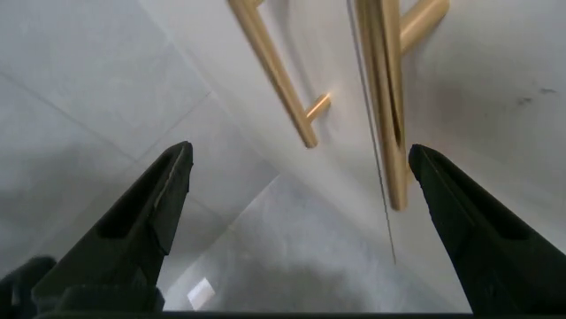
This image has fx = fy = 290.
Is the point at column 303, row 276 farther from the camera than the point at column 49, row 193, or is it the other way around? point at column 303, row 276
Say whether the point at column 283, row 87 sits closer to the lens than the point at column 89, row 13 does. Yep
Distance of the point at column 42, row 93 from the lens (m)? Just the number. 0.431
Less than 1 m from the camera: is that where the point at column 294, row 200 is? Yep
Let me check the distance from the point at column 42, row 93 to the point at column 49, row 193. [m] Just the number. 0.189
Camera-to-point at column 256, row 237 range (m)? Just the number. 0.833
